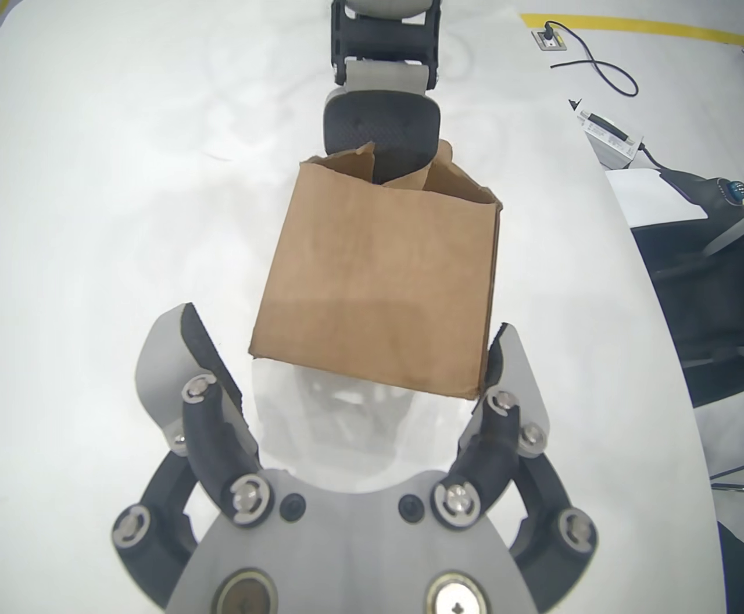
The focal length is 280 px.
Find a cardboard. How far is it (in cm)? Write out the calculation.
Pixel: (381, 282)
Edge pixels: (280, 234), (493, 279)
Apparent size = √((493 - 280)² + (279 - 234)²) = 218 px
Physical size ≈ 8.2 cm
Depth = focal length · physical size / apparent size = 280 · 8.2 / 218 = 10.5 cm
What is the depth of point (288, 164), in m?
0.206
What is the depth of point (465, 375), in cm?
9.4
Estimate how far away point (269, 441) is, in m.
0.158
